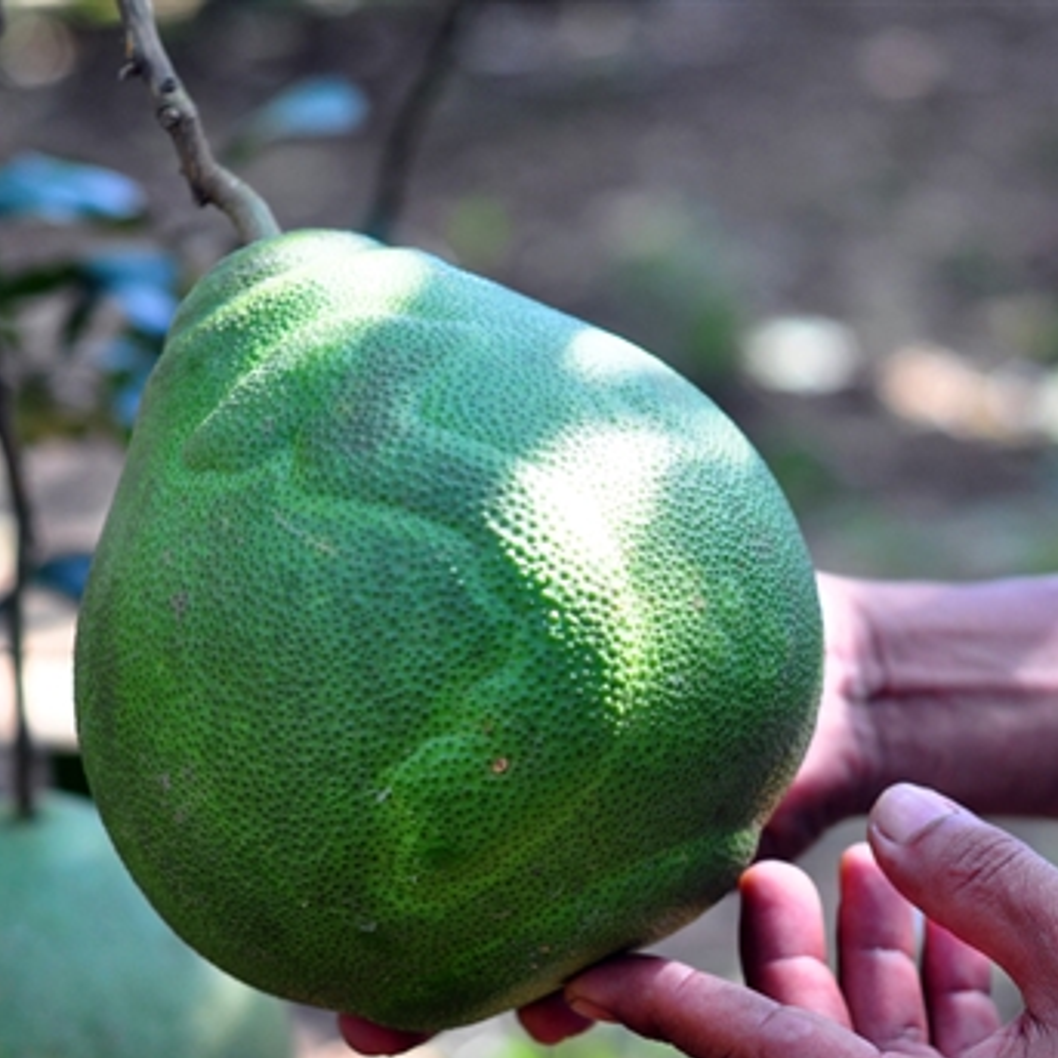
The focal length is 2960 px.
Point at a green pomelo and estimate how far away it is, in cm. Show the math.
Location: (433, 640)
Opposite edges: (272, 239), (562, 979)
Span in pixels = √((562 - 272)² + (979 - 239)²) = 795 px
Real span ≈ 17.2 cm
Distance = focal length · real span / span in pixels = 2960 · 17.2 / 795 = 64.0 cm
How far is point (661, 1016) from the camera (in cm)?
70.2
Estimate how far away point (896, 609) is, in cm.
95.0
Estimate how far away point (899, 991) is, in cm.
78.8
